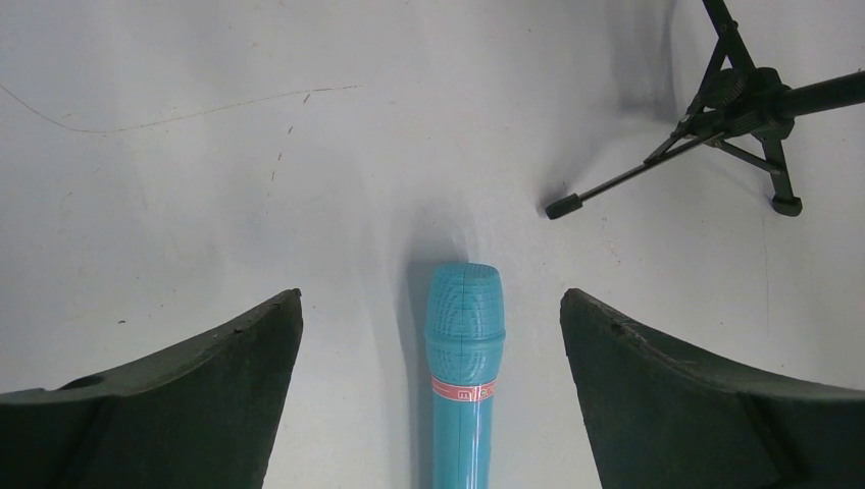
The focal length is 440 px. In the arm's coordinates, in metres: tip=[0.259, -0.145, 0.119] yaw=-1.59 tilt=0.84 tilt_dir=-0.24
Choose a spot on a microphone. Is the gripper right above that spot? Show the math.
Microphone: at (463, 331)
Going straight down, the gripper lands at: (388, 268)
Offset right in the picture ≈ 0.033 m
Offset up in the picture ≈ -0.029 m
Picture right, in the arm's axes = (cos(yaw), sin(yaw)) = (cos(-1.59), sin(-1.59)) = (-0.019, -1.000)
Picture up, in the arm's axes = (-sin(yaw), cos(yaw)) = (1.000, -0.019)
Move = offset right · picture right + offset up · picture up = 0.033 · (-0.019, -1.000) + (-0.029) · (1.000, -0.019) = (-0.030, -0.032) m
New position = tip + move = (0.259, -0.145) + (-0.030, -0.032) = (0.229, -0.177) m
Distance to move = √((-0.030)² + (-0.032)²) = 0.044 m
Lined up (within 0.02 m)? 0.044 ≥ 0.02, so no
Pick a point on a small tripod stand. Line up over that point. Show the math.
Small tripod stand: at (755, 106)
Going straight down, the gripper lands at: (388, 268)
Offset right in the picture ≈ 0.180 m
Offset up in the picture ≈ 0.085 m
Picture right, in the arm's axes = (cos(yaw), sin(yaw)) = (cos(-1.59), sin(-1.59)) = (-0.019, -1.000)
Picture up, in the arm's axes = (-sin(yaw), cos(yaw)) = (1.000, -0.019)
Move = offset right · picture right + offset up · picture up = 0.180 · (-0.019, -1.000) + 0.085 · (1.000, -0.019) = (0.082, -0.182) m
New position = tip + move = (0.259, -0.145) + (0.082, -0.182) = (0.341, -0.327) m
Distance to move = √(0.082² + (-0.182)²) = 0.200 m
Lined up before the move (within 0.02 m)? 0.200 ≥ 0.02, so no
